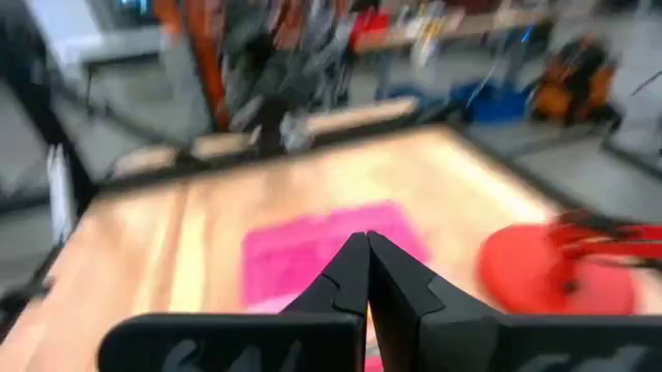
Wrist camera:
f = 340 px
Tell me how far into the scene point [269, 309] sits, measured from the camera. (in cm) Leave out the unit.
35.2
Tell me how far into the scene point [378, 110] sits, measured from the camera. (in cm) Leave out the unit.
85.8
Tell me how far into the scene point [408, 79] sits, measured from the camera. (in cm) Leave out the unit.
352.9
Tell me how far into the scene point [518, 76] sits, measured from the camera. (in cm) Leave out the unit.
303.9
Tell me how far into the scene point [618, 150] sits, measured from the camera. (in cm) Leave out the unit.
211.1
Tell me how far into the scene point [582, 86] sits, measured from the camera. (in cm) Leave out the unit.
233.7
